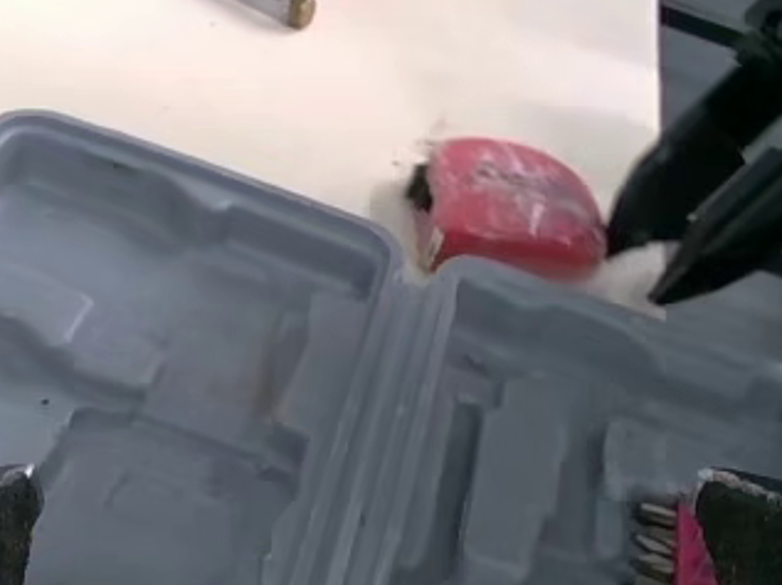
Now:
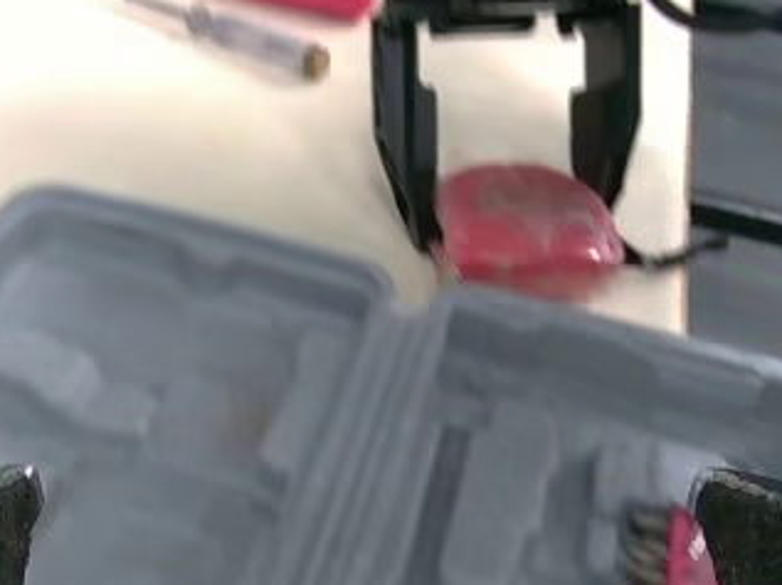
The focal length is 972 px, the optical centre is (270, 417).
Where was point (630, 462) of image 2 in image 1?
[634, 451]
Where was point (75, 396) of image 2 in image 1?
[73, 343]
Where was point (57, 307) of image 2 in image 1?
[46, 244]
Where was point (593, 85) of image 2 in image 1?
moved
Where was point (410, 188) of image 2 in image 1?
moved
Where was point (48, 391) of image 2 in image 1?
[45, 335]
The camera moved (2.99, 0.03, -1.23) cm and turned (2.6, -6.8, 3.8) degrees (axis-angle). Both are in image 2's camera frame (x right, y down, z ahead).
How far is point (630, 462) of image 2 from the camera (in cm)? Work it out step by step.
Match in image 1: (634, 451)
Lens distortion: small
Without the rotation = (634, 451) rotated by (-2.6, 6.8, -3.8) degrees = (776, 469)
Parallax in x = 776 - 630 = 146 px
Pixels from centre = 776 - 270 = 506 px
Depth = (focal length * move right - pixels from centre * move ahead) / parallax = (972 * 2.99 - 506 * (-1.23)) / 146 = (2906.28 - (-622.38)) / 146 = 3528.66 / 146 = 24.2 cm
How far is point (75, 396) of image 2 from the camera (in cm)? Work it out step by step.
Match in image 1: (73, 343)
Lens distortion: small
Without the rotation = (73, 343) rotated by (-2.6, 6.8, -3.8) degrees = (188, 397)
Parallax in x = 188 - 75 = 113 px
Pixels from centre = 188 - 270 = -82 px
Depth = (focal length * move right - pixels from centre * move ahead) / parallax = (972 * 2.99 - (-82) * (-1.23)) / 113 = (2906.28 - 100.86) / 113 = 2805.42 / 113 = 24.8 cm
